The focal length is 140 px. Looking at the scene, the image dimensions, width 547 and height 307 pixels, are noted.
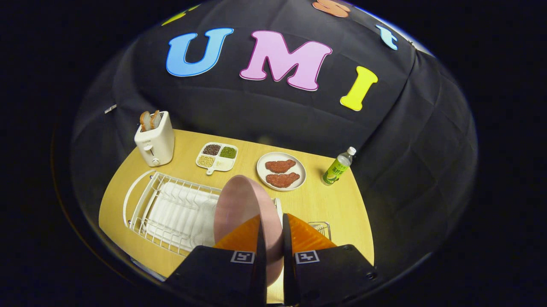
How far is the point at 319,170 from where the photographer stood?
0.618m

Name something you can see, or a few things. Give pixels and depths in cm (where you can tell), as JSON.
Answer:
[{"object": "dish rack", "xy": [170, 209], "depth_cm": 31.1}, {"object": "pink plate", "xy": [241, 204]}, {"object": "tabletop", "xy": [338, 204], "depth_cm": 49.2}]

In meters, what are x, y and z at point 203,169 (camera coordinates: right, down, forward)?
(-0.273, 0.046, 0.467)

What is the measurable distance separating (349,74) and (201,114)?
767 millimetres

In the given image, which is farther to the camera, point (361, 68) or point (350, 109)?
point (350, 109)

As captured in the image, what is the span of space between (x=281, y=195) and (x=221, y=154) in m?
0.296

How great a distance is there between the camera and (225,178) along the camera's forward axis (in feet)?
1.542

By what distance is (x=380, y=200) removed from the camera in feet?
2.405

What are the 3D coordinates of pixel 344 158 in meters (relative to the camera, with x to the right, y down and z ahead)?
(0.247, -0.002, 0.470)

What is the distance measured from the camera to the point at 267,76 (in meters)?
0.496

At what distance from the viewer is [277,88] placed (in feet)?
1.787

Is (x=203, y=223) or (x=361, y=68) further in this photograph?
(x=361, y=68)

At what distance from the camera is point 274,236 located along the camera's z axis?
9.7cm

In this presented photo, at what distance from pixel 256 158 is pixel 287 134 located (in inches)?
10.20

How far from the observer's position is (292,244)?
8.4 centimetres

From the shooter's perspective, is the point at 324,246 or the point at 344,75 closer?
the point at 324,246

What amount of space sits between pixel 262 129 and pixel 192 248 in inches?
25.97

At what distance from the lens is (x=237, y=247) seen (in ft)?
0.260
